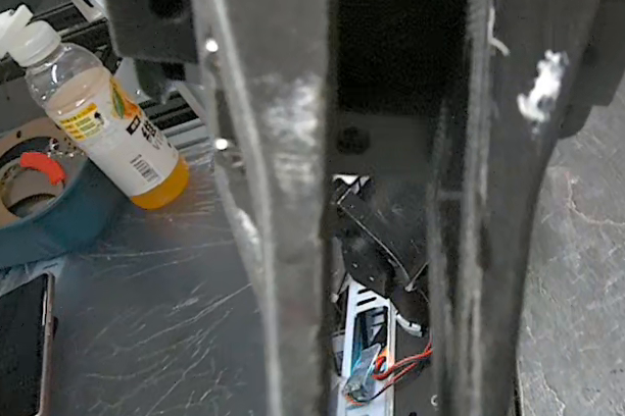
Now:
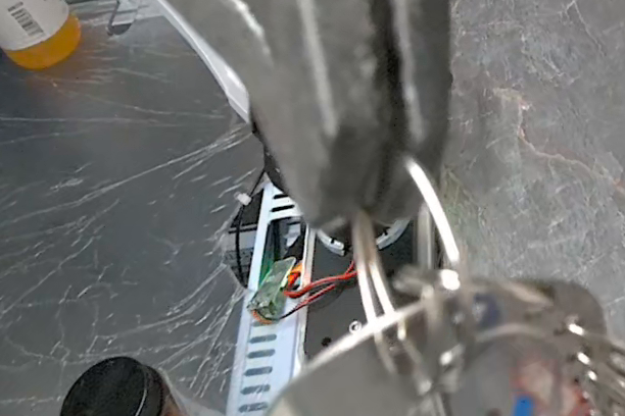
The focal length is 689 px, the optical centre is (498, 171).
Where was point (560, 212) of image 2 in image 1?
[614, 273]
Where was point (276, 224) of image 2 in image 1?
[362, 316]
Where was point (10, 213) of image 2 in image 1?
[142, 335]
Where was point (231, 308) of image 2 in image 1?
[329, 395]
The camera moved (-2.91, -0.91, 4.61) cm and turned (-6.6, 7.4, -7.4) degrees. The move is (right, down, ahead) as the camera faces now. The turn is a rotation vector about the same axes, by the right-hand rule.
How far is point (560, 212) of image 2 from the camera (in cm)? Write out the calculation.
In image 1: (614, 273)
Lens distortion: small, but non-square pixels can throw off triangulation
Estimated depth ≈ 47.2 cm
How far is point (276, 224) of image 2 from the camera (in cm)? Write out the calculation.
In image 1: (362, 316)
Lens distortion: small, but non-square pixels can throw off triangulation
Estimated depth ≈ 49.3 cm
